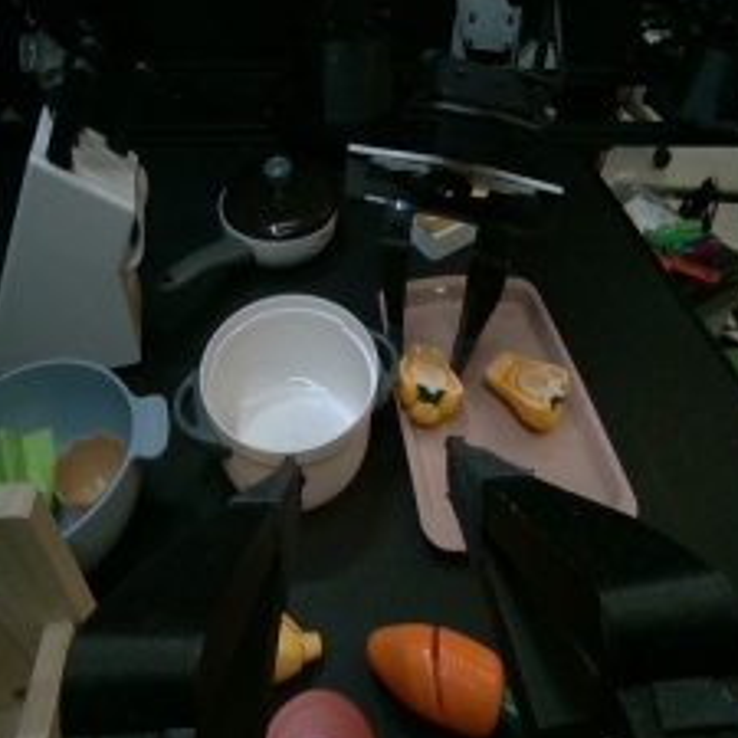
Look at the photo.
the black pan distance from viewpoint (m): 0.52
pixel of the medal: No medal visible
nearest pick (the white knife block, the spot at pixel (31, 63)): white knife block
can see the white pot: YES
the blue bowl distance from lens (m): 0.33
